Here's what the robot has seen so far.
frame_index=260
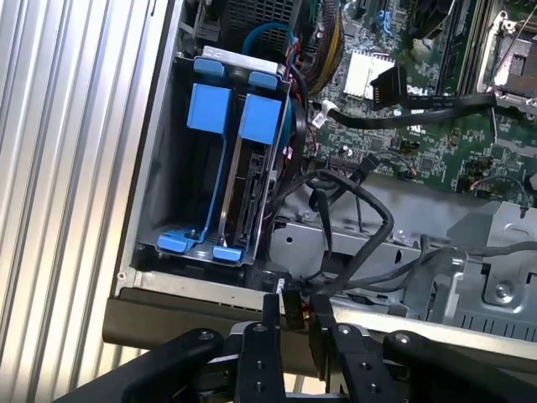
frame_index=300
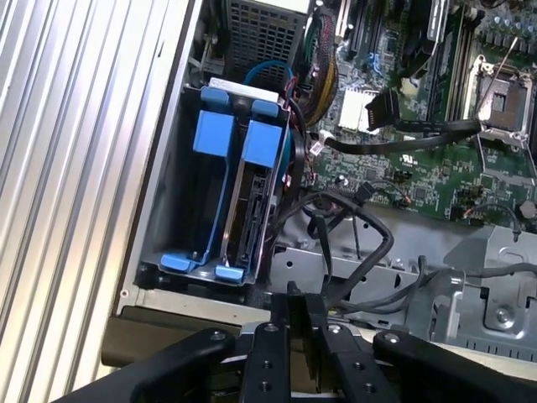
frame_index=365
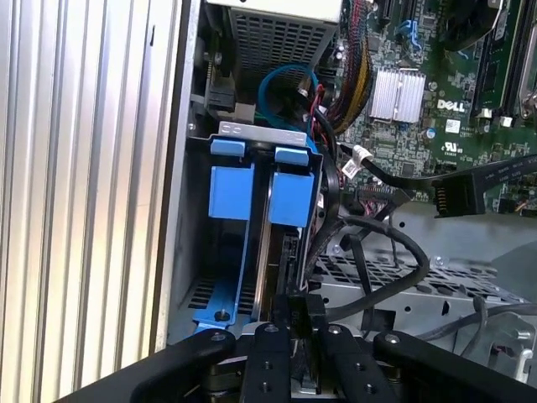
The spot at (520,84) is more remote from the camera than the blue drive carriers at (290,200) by 5.0 inches.
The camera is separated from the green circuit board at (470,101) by 11.8 inches.
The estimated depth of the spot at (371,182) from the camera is 12.0 inches.
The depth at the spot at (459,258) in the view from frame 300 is 11.9 inches.
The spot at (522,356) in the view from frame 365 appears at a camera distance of 7.1 inches.
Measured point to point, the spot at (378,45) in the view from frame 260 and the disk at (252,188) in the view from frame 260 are 9.1 inches apart.
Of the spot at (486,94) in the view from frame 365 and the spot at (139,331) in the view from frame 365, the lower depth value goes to the spot at (486,94) in the view from frame 365.
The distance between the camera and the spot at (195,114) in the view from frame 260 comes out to 7.5 inches.
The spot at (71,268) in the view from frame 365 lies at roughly 12.8 inches from the camera.
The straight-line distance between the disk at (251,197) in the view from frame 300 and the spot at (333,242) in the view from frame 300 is 6.8 inches.
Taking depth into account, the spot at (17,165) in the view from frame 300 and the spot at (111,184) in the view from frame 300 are 3.8 inches apart.
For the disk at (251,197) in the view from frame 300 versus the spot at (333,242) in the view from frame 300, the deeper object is the spot at (333,242) in the view from frame 300.
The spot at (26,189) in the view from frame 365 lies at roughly 12.3 inches from the camera.
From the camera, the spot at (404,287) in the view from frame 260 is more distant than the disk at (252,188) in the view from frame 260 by 2.2 inches.
